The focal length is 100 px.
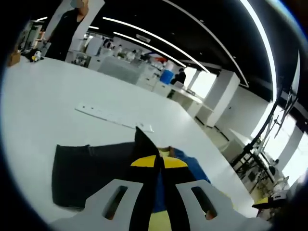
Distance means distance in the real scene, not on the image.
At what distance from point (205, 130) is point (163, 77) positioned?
7.947ft

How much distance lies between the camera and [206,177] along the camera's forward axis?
259mm

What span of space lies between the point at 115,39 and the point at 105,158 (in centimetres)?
685.6

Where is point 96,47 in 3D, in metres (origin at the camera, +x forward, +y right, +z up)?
(1.570, -1.343, 1.436)

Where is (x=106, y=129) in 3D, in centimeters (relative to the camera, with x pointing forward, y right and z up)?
(27.2, -15.2, -4.8)

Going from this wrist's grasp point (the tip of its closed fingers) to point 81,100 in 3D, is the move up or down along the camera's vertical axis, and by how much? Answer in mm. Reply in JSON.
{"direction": "up", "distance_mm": 99}

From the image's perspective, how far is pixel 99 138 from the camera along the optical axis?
0.229 metres

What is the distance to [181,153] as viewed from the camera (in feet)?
1.085

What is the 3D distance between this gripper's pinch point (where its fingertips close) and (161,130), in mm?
304

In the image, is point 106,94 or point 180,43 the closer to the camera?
point 106,94

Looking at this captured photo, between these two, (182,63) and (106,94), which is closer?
(106,94)

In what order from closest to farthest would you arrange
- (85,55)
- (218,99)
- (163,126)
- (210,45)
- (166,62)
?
(163,126) → (85,55) → (210,45) → (218,99) → (166,62)

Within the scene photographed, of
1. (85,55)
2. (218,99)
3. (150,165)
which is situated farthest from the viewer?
(218,99)

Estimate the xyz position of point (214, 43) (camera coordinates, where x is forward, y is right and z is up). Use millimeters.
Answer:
(2486, 1900, 2381)

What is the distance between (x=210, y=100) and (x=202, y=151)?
13.773 feet

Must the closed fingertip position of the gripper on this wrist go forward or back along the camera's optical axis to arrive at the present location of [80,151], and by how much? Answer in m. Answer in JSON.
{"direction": "forward", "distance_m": 0.037}

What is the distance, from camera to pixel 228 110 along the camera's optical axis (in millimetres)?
4106

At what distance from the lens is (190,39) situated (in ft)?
10.211

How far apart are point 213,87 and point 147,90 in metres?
4.115

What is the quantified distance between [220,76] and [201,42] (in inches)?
67.84

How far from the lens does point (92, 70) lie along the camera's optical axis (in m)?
0.681

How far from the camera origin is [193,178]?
64 millimetres

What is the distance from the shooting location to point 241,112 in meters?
3.475

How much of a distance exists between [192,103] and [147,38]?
195.90 inches

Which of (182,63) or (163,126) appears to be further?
(182,63)

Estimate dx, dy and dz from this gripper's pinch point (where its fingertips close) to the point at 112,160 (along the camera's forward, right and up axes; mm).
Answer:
(71, -99, -55)

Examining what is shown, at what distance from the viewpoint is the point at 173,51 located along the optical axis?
553.4cm
